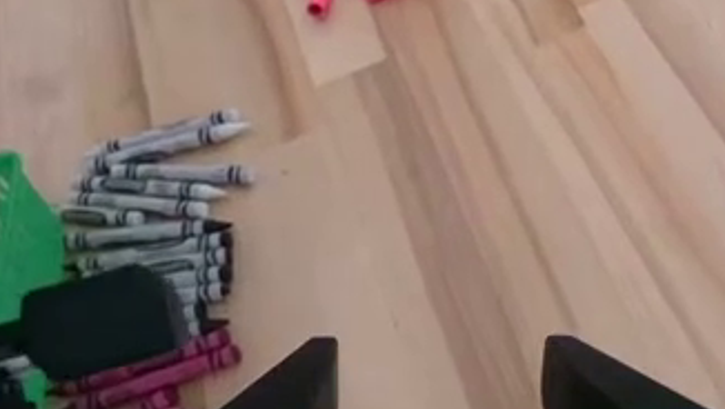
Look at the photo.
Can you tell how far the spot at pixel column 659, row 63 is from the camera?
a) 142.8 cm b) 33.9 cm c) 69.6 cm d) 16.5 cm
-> b
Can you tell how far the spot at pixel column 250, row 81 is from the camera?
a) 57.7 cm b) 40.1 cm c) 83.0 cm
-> b
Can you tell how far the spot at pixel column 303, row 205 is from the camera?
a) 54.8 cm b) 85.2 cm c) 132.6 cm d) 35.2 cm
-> d
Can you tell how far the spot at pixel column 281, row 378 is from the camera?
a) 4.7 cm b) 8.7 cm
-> b
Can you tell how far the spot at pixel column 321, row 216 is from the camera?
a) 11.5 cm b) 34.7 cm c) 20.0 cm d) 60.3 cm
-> b
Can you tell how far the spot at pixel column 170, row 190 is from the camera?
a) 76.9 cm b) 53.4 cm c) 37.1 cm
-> c
